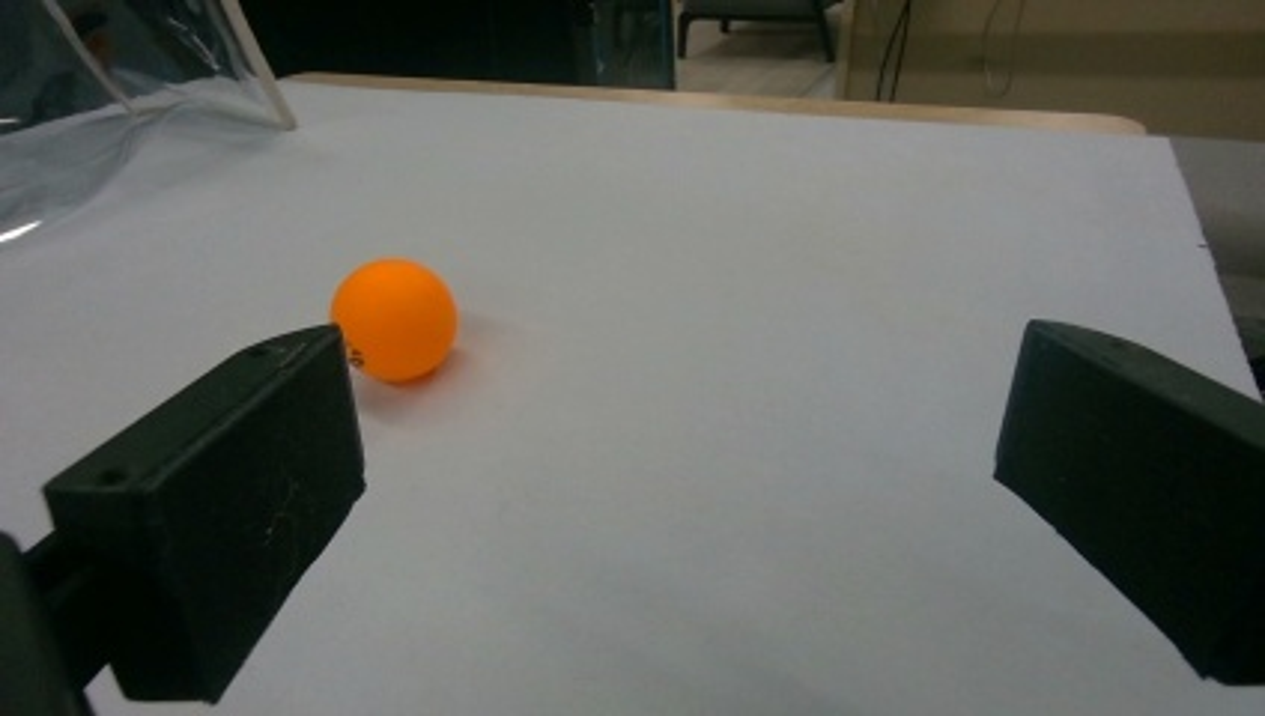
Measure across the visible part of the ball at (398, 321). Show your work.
True size ≈ 4.1 cm
Edge pixels: (373, 263), (424, 381)
Size in pixels = √((424 − 373)² + (381 − 263)²) = 129 px
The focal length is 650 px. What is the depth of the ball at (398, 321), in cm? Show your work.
Depth = focal length × true size ÷ size in pixels = 650 × 4.1 ÷ 129 = 20.7 cm
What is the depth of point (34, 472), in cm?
20.0
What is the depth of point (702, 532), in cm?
15.9
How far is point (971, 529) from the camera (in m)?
0.152
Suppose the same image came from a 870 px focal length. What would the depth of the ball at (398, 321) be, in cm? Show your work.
Depth = focal length × true size ÷ size in pixels = 870 × 4.1 ÷ 129 = 27.7 cm
